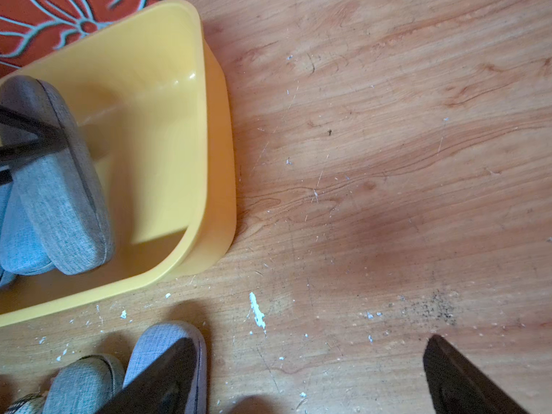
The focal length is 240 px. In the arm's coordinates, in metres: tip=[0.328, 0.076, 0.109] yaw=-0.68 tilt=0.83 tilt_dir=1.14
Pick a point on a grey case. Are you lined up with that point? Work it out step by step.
Grey case: at (58, 187)
Where the gripper would land if lowered straight down: (346, 328)
Offset right in the picture ≈ -0.240 m
Offset up in the picture ≈ 0.104 m
Picture right, in the arm's axes = (cos(yaw), sin(yaw)) = (cos(-0.68), sin(-0.68)) = (0.778, -0.629)
Picture up, in the arm's axes = (-sin(yaw), cos(yaw)) = (0.629, 0.778)
Move = offset right × picture right + offset up × picture up = -0.240 × (0.778, -0.629) + 0.104 × (0.629, 0.778) = (-0.121, 0.232) m
New position = tip + move = (0.328, 0.076) + (-0.121, 0.232) = (0.207, 0.308) m
Distance to move = √((-0.121)² + 0.232²) = 0.262 m
Lined up (within 0.02 m)? 0.262 ≥ 0.02, so no
